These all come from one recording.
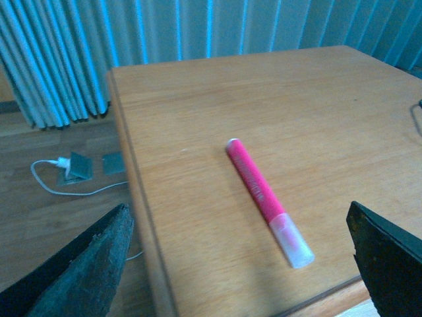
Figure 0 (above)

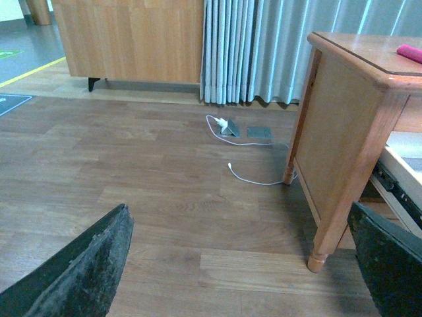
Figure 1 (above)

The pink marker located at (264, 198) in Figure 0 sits 211 mm from the camera.
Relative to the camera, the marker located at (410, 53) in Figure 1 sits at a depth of 465 mm.
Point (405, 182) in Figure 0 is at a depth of 248 mm.
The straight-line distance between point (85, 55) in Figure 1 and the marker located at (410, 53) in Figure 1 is 1643 mm.
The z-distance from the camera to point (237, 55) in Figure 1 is 1445 mm.
